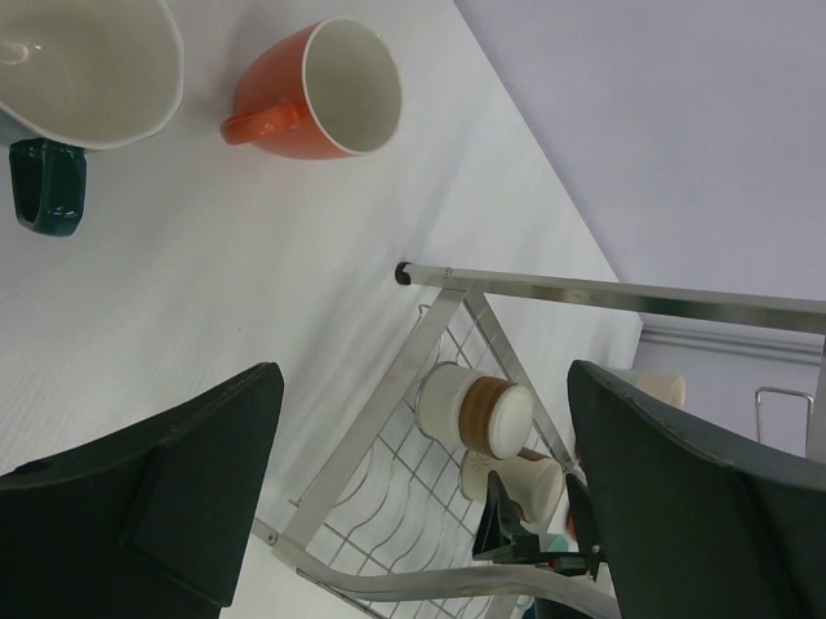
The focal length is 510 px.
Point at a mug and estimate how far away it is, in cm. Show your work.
Location: (471, 409)
Opposite edges: (418, 395), (529, 430)
Span in the image = √((529 - 418)² + (430 - 395)²) = 116 px
Actual span ≈ 10.4 cm
Distance = focal length · actual span / span in the image = 510 · 10.4 / 116 = 45.7 cm
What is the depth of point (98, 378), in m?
0.312
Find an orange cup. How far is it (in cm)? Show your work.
Location: (337, 119)
Opposite edges: (236, 87), (400, 87)
Span in the image = 400 - 236 = 164 px
Actual span ≈ 11.2 cm
Distance = focal length · actual span / span in the image = 510 · 11.2 / 164 = 34.8 cm
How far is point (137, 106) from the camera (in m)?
0.236
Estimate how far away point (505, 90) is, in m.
0.603
